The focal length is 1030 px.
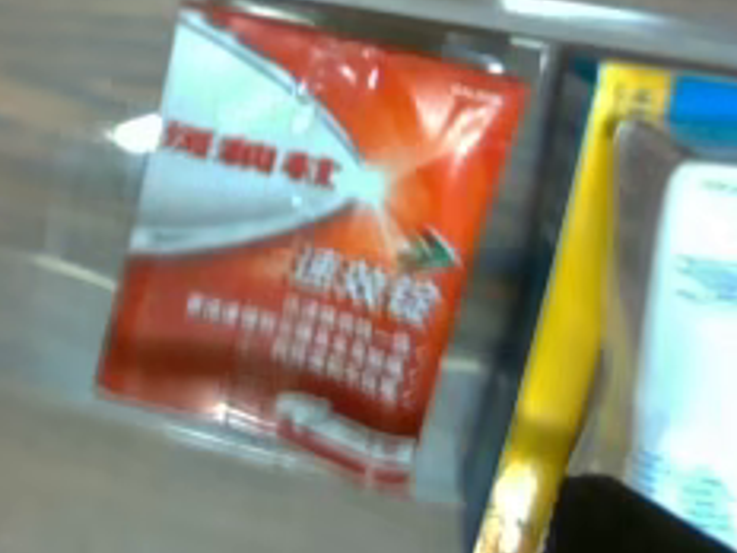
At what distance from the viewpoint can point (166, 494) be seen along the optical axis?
0.877ft

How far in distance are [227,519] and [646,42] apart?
5.88 inches

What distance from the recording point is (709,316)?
0.173 metres

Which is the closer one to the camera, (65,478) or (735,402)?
(735,402)

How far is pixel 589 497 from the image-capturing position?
0.097m

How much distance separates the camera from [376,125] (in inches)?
8.06

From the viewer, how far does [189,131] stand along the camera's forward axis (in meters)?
0.206

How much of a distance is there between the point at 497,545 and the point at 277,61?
11.1 cm

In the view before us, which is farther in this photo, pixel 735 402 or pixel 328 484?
pixel 328 484

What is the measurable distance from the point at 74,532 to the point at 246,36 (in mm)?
146

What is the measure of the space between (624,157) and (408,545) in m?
0.117

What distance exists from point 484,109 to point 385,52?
0.070 ft

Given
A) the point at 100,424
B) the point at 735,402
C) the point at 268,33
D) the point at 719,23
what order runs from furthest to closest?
the point at 100,424
the point at 719,23
the point at 268,33
the point at 735,402

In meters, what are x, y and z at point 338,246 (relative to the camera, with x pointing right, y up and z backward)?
(-0.007, 0.006, -0.213)

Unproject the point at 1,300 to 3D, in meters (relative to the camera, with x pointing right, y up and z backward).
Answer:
(-0.093, -0.007, -0.254)

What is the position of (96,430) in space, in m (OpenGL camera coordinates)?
(-0.069, -0.040, -0.263)

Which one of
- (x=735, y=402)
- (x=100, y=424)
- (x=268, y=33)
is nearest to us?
(x=735, y=402)

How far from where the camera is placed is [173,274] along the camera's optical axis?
21.7cm

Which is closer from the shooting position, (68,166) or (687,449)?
(687,449)

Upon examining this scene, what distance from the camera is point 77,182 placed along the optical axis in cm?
24.4

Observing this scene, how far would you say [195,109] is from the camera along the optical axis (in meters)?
0.204

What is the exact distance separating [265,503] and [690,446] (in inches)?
4.67

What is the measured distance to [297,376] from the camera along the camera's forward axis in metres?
0.222
